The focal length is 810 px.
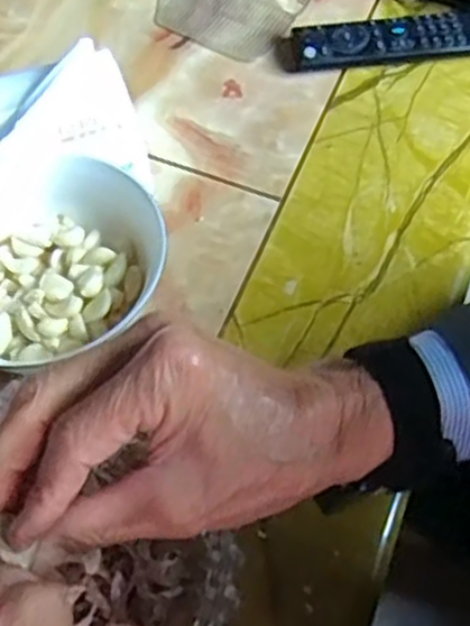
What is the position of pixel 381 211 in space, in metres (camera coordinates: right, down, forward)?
(0.100, -0.069, 0.547)

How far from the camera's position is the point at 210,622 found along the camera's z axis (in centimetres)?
39.8

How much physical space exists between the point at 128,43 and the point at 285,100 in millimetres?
132

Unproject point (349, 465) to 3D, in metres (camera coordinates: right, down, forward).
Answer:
(0.044, 0.059, 0.321)

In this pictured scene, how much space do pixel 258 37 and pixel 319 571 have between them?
40.1 centimetres

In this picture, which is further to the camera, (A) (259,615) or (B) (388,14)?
(B) (388,14)

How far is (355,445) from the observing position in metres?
0.32

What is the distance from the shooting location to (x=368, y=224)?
0.54 metres

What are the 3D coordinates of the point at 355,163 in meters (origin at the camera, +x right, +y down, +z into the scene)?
(0.085, -0.106, 0.568)

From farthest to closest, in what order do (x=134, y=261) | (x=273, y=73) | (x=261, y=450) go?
(x=273, y=73), (x=134, y=261), (x=261, y=450)

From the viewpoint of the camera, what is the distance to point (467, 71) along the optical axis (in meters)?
0.61

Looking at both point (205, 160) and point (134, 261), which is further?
point (205, 160)

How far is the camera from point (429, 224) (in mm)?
540

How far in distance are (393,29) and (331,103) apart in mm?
83

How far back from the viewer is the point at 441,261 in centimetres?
53.1

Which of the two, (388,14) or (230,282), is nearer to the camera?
(230,282)

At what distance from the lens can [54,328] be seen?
0.45 meters

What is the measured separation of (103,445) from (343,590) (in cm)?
20.5

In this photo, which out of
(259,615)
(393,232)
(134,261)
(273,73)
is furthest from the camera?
(273,73)

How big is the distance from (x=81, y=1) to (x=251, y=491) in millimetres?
494

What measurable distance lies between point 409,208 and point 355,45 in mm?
144

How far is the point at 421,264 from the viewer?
0.53 metres

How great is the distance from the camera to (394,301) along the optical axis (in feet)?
1.70
